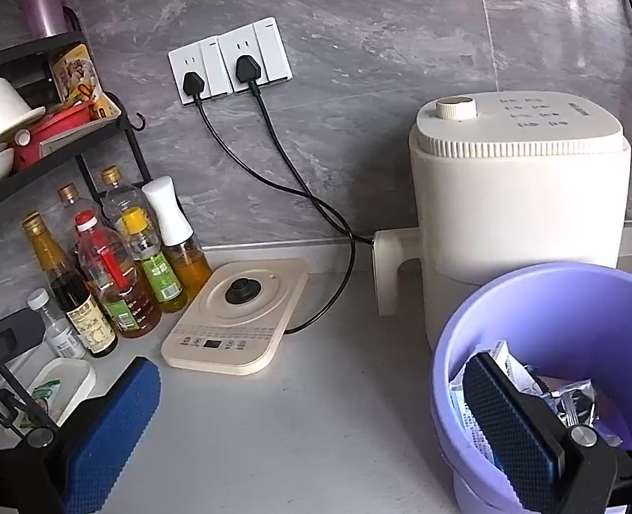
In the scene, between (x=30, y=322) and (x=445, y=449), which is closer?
(x=30, y=322)

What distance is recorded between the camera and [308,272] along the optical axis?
0.614 meters

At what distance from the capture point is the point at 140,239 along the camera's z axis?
1.832 ft

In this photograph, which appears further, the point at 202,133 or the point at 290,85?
the point at 202,133

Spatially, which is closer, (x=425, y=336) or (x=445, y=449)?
(x=445, y=449)

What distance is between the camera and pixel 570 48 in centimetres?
34.2

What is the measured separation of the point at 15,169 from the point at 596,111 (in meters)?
0.658

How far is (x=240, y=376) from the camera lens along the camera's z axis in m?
0.462

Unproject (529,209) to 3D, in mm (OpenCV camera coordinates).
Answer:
(157, -34, 250)

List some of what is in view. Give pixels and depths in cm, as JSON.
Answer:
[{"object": "top dial", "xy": [456, 108], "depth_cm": 30.0}, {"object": "lilac plastic bucket", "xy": [624, 319], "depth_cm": 22.3}]

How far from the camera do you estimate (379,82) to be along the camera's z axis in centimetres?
44.4

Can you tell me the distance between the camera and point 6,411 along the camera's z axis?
16.24 inches

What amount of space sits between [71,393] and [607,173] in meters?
0.677

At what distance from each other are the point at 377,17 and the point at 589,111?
10.61 inches

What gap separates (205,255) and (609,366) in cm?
59.4

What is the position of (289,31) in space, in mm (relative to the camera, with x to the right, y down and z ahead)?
(-33, -288, 431)

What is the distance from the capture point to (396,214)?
543 millimetres

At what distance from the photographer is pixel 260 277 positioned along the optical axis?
1.949ft
